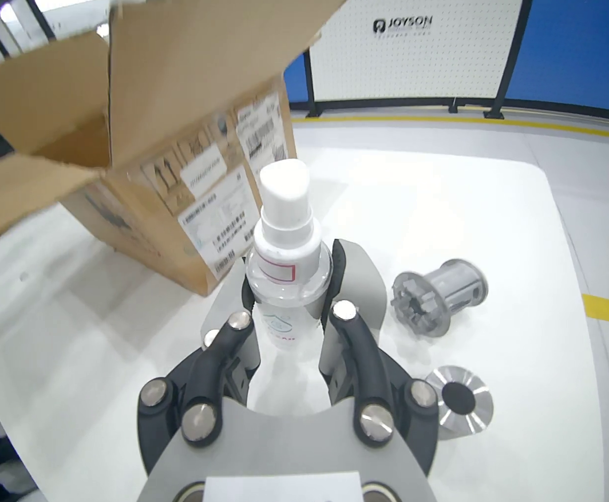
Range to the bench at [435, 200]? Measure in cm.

The bench at [435, 200] sits about 33.8 cm away.

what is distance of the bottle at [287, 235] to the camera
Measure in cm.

Close to 7.8 cm.

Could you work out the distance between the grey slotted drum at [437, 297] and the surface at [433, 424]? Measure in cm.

About 13.9 cm.

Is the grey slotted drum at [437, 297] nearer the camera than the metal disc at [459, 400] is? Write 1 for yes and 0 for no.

0

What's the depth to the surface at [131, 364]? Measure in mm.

The camera is 237 mm from the surface at [131, 364].

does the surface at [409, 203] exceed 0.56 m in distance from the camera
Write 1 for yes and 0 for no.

0

